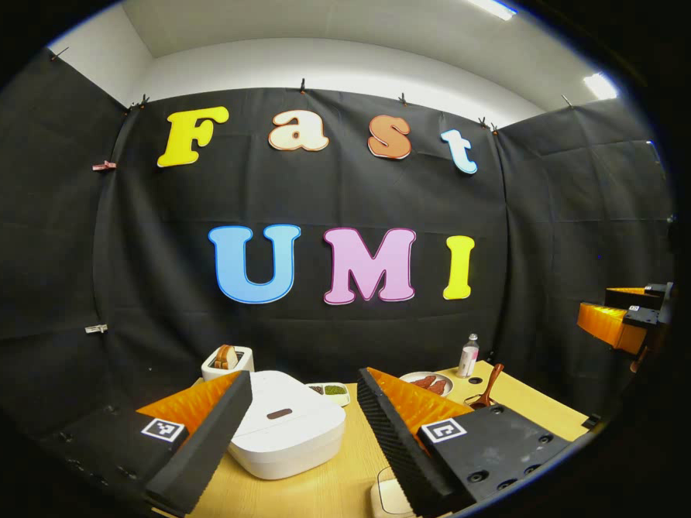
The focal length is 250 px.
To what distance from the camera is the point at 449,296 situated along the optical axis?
990 mm

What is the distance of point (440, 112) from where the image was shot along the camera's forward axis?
40.71 inches

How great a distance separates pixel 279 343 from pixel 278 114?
1.069 metres

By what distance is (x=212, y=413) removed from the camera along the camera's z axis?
0.240 ft

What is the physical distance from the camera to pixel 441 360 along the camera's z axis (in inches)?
38.58

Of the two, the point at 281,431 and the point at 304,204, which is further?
the point at 304,204

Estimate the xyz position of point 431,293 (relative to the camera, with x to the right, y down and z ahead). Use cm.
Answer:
(35.6, 16.0, 97.1)

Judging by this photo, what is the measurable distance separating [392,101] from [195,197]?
104.6 centimetres

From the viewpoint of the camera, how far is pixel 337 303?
89.5 cm

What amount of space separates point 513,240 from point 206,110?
63.95 inches

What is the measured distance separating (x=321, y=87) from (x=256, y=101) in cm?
32.9

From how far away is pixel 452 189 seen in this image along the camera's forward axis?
3.324 feet

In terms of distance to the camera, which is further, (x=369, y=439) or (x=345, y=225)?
(x=345, y=225)

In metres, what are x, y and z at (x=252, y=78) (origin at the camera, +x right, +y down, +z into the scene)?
(-0.407, -1.034, 0.856)

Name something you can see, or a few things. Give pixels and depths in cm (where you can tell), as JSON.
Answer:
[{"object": "white rice cooker", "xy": [287, 433], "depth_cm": 31.0}, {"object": "wooden table", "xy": [316, 495]}, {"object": "small dish", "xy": [334, 392], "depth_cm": 72.8}, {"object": "toaster", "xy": [227, 360], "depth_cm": 57.8}, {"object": "small bottle", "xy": [469, 355], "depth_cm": 76.7}]

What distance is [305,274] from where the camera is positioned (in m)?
0.878

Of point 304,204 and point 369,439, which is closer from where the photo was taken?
point 369,439

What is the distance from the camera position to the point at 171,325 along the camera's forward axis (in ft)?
2.445
